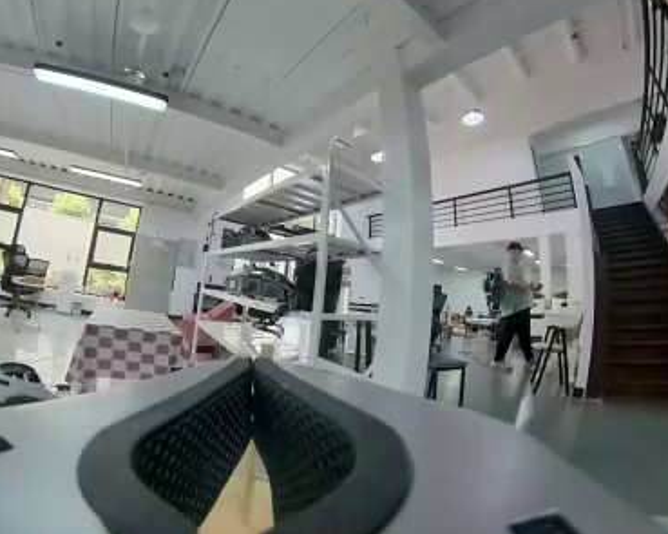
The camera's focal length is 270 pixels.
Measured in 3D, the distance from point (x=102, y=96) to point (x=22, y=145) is 2.80 m.
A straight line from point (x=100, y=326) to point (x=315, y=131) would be 2.36 m long.
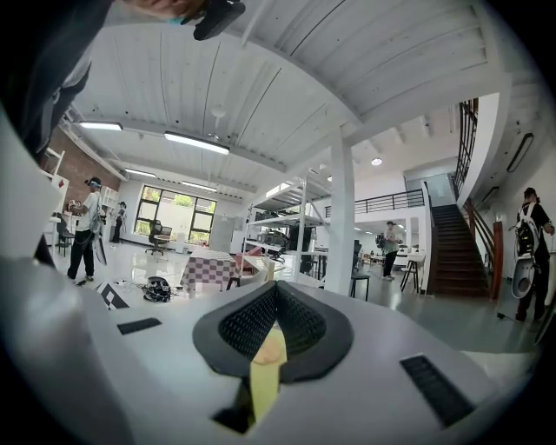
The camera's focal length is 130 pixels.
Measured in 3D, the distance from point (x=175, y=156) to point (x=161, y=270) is 2.87 m.
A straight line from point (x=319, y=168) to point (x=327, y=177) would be 1.18 m long.
